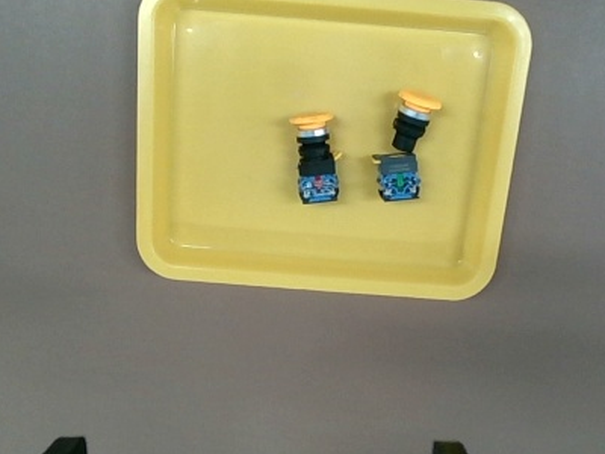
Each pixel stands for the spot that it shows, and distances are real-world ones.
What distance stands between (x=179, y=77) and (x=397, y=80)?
0.642 feet

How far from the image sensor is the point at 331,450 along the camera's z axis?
615 millimetres

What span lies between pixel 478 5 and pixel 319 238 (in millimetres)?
247

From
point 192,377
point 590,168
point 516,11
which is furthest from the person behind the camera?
point 192,377

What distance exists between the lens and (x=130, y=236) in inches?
22.27

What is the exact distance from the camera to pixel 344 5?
1.614 feet

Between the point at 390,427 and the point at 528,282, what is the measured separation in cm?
20.6

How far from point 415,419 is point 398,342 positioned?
9.0 centimetres

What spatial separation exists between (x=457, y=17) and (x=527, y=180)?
6.43 inches

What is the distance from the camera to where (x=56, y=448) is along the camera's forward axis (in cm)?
13.9

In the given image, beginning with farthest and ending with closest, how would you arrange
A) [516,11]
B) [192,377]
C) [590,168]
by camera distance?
1. [192,377]
2. [590,168]
3. [516,11]

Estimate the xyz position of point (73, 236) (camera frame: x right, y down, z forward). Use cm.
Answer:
(-22.2, 1.0, 56.7)

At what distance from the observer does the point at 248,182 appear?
0.55 m

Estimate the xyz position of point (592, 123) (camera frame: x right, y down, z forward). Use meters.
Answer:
(0.265, -0.095, 0.534)

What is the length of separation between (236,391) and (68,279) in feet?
0.66

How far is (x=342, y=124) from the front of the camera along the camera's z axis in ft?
1.77

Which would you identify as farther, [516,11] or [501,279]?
[501,279]

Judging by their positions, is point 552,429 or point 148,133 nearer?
point 148,133

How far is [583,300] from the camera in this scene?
0.57 metres

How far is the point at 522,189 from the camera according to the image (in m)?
0.55

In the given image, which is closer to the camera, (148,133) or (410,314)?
(148,133)

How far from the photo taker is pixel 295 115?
1.763 ft

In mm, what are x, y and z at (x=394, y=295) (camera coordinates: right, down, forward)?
(90, 68, 574)
